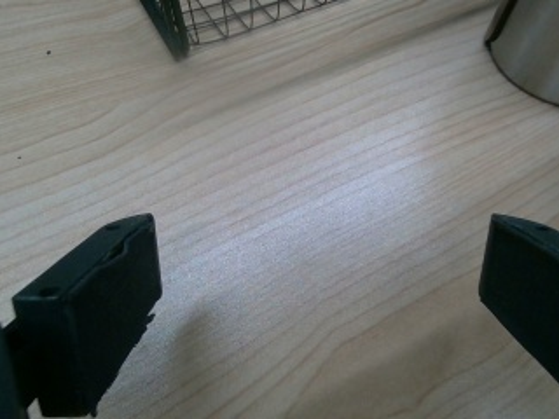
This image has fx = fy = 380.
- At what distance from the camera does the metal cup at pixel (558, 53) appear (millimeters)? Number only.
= 135
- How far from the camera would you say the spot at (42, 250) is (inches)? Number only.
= 4.8
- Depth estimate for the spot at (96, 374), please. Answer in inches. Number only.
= 2.6
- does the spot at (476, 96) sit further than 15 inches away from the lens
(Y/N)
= N
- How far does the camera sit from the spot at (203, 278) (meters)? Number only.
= 0.116
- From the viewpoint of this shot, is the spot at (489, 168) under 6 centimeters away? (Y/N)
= N
